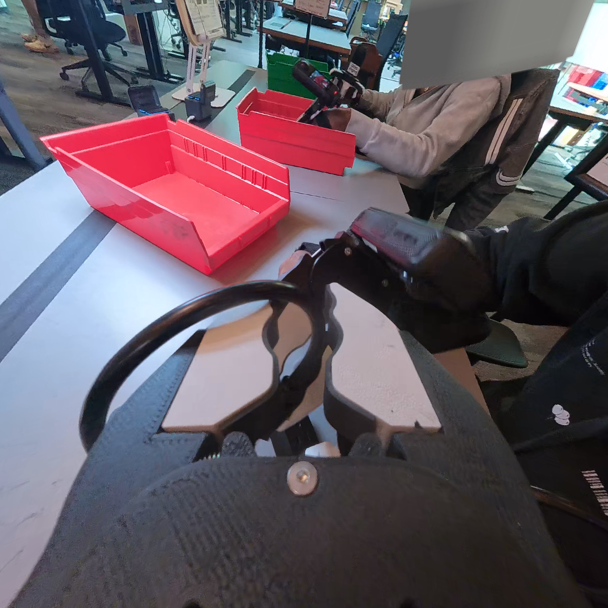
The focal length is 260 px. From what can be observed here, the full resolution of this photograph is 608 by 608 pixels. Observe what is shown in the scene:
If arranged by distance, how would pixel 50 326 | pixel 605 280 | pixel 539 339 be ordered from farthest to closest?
pixel 539 339, pixel 50 326, pixel 605 280

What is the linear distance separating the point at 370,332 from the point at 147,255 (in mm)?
408

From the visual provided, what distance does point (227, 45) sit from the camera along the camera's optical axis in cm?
477.5

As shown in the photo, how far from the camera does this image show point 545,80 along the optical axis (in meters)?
0.68

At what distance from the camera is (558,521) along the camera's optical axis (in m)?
0.24

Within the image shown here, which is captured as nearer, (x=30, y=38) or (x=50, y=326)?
(x=50, y=326)

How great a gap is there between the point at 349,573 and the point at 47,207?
609 millimetres

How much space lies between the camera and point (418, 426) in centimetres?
6.3

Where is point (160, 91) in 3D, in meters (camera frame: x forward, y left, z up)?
(2.873, 1.617, 2.398)

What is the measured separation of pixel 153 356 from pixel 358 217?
10.70 inches

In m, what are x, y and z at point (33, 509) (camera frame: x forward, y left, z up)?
(0.205, 0.217, -0.165)

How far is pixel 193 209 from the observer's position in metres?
0.48

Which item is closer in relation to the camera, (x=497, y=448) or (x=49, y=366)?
(x=497, y=448)

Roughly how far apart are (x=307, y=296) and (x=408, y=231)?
6.0cm

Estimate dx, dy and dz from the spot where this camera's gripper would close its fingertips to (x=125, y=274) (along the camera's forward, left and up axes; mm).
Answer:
(218, 253, 33)

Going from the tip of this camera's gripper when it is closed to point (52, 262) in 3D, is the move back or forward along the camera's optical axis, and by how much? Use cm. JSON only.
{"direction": "forward", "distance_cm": 21.1}

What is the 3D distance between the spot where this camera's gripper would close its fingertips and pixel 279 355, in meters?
0.06

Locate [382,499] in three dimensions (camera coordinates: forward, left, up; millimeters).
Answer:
(47, -14, -36)

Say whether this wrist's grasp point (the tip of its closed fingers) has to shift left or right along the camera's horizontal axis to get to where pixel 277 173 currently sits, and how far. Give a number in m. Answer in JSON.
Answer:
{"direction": "left", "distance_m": 0.044}

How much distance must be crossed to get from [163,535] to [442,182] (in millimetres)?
1113

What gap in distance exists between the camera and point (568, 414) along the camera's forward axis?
266mm

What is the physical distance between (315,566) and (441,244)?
110 millimetres

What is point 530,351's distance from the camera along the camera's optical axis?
141.2cm

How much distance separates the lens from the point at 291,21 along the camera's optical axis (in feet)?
8.39

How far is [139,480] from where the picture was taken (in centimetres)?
5.3

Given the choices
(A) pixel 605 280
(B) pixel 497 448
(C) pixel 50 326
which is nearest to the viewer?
(B) pixel 497 448
